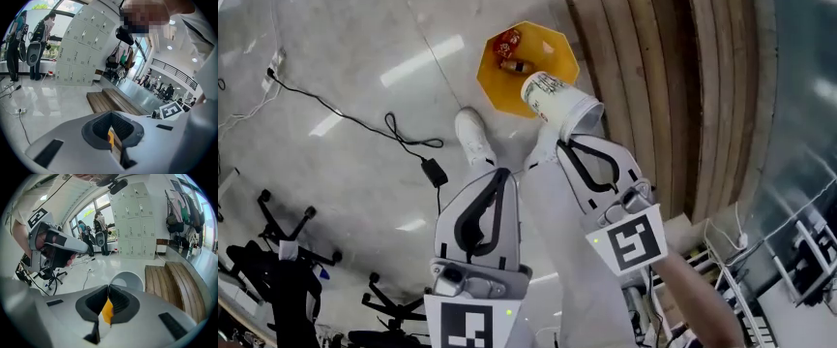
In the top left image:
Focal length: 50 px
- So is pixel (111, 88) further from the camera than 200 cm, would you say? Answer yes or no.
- no
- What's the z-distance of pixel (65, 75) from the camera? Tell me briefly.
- Pixel (65, 75) appears at a camera distance of 89.3 cm.
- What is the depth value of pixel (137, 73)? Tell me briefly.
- The camera sees pixel (137, 73) at a depth of 492.9 cm.
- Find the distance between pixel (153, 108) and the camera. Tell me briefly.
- Relative to the camera, pixel (153, 108) sits at a depth of 102.6 cm.
